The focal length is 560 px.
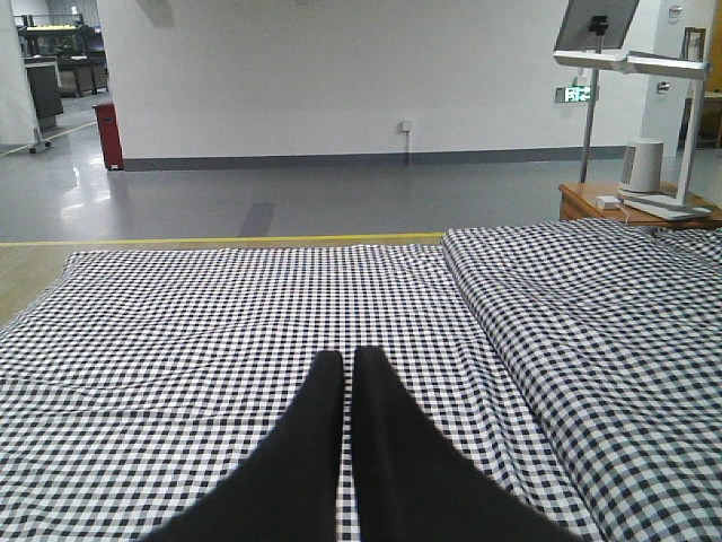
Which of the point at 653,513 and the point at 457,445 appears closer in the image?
the point at 653,513

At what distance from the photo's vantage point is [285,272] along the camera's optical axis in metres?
1.379

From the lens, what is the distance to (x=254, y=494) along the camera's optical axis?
2.69 inches

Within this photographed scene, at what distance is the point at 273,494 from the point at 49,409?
95.3cm

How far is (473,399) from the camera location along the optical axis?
2.866 ft

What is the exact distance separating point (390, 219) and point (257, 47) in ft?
6.672

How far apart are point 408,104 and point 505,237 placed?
3528mm

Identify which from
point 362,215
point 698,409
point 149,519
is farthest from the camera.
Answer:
point 362,215

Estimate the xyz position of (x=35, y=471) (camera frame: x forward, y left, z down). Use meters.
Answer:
(0.747, 0.414, 0.294)

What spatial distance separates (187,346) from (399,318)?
417 mm

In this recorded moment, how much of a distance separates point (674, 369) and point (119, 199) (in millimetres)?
3917

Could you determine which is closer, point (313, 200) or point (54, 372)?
point (54, 372)

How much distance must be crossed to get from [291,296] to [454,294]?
0.361 meters

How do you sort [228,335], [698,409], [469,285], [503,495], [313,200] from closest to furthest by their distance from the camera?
[503,495] < [698,409] < [228,335] < [469,285] < [313,200]

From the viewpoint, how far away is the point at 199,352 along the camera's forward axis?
1032 millimetres

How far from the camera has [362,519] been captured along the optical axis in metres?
0.101

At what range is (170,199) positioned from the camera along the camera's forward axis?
13.221ft

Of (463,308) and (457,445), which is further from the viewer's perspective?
(463,308)

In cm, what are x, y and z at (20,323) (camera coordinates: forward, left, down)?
(115.7, 67.1, 15.2)

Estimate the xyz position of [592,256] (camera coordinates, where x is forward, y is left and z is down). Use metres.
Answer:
(1.230, -0.533, 0.017)

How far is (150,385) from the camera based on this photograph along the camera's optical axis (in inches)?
36.71

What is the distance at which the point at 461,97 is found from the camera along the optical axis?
15.454ft

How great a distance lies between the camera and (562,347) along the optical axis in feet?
2.914
